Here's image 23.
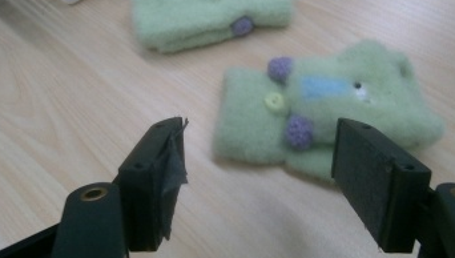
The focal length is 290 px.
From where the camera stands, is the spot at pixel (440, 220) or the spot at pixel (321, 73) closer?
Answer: the spot at pixel (440, 220)
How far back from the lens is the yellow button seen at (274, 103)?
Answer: 15.5 centimeters
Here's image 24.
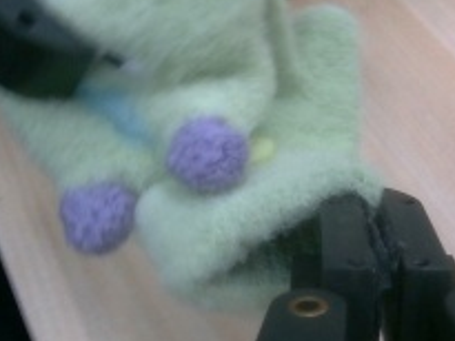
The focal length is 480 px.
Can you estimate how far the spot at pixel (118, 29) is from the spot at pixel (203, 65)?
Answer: 1.8 centimeters
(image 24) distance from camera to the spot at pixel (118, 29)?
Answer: 10.4 centimeters
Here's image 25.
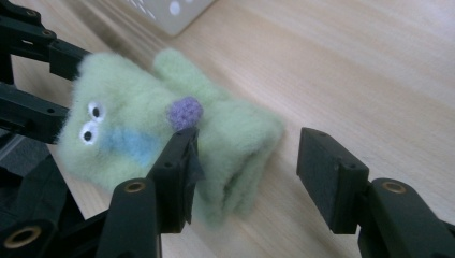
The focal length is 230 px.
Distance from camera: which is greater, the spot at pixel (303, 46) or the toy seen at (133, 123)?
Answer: the spot at pixel (303, 46)
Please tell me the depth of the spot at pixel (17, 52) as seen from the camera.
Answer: 15.1 centimeters
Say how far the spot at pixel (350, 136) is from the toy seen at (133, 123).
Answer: 11.4 centimeters
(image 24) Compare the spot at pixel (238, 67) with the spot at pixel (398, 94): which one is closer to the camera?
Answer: the spot at pixel (238, 67)
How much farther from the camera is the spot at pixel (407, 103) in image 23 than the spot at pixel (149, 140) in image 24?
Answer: 3.7 centimeters
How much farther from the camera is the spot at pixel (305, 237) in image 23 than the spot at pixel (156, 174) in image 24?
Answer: 2.8 centimeters
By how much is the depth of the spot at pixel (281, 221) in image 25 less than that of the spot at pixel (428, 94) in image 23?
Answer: 5.2 centimeters
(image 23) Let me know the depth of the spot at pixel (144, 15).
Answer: 19.2 centimeters
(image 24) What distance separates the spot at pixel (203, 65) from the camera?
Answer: 10.8 centimeters
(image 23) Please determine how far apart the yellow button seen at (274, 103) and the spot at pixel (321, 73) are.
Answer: 3.0 centimeters
